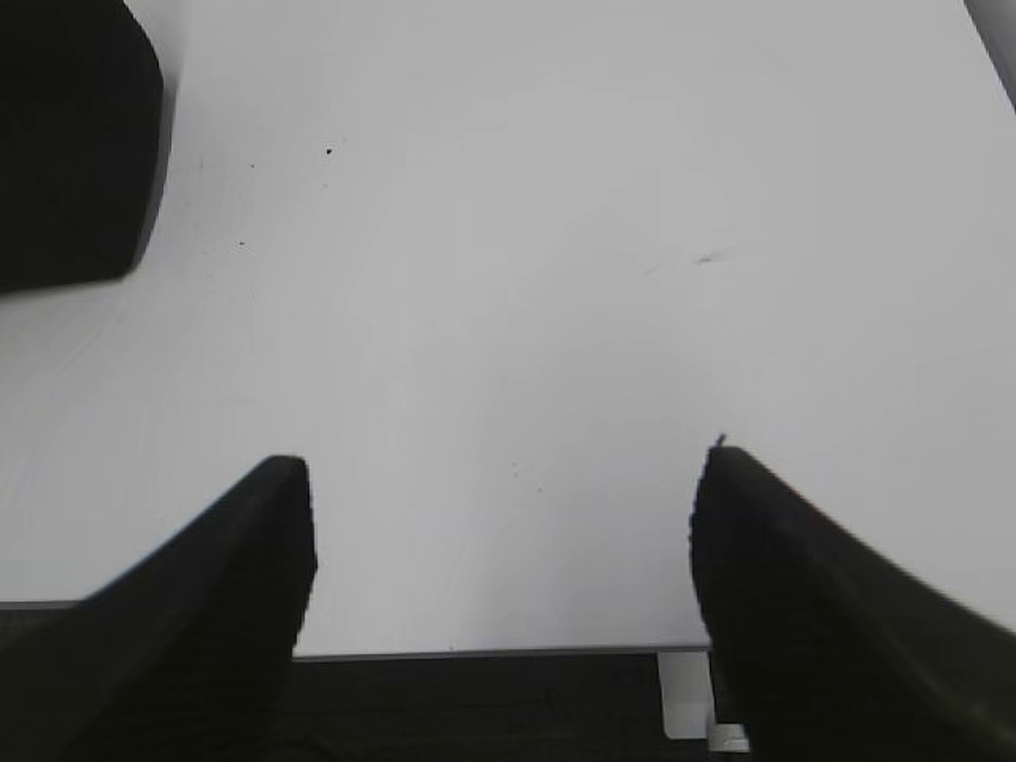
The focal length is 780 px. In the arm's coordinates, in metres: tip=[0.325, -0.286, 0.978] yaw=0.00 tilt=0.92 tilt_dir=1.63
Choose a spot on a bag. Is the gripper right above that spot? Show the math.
Bag: pixel (73, 143)
Where the gripper would land: (537, 667)
Offset right in the picture ~ -0.216 m
Offset up in the picture ~ 0.236 m
Picture right, in the arm's axes = (cos(yaw), sin(yaw)) = (cos(0.00), sin(0.00)) = (1.000, 0.000)
Picture up, in the arm's axes = (-sin(yaw), cos(yaw)) = (0.000, 1.000)
Move = offset right * picture right + offset up * picture up = -0.216 * (1.000, 0.000) + 0.236 * (0.000, 1.000) = (-0.216, 0.236) m
New position = tip + move = (0.325, -0.286) + (-0.216, 0.236) = (0.109, -0.050) m
Distance to move = sqrt((-0.216)**2 + 0.236**2) = 0.320 m
Lined up (within 0.02 m)? 0.320 >= 0.02, so no
